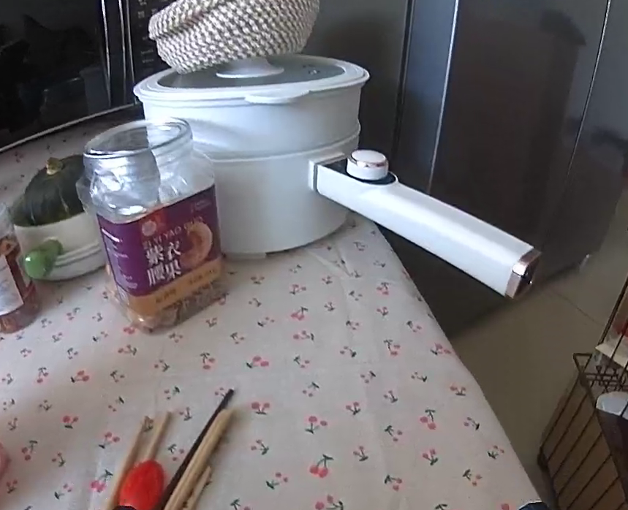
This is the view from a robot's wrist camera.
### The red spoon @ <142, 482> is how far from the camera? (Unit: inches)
~9.6 inches

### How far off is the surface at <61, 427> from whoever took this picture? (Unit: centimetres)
~28.5 centimetres

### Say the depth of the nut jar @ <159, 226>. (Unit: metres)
~0.329 metres

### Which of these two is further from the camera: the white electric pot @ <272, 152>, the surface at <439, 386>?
the white electric pot @ <272, 152>

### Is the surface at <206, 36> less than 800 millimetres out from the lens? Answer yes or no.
yes

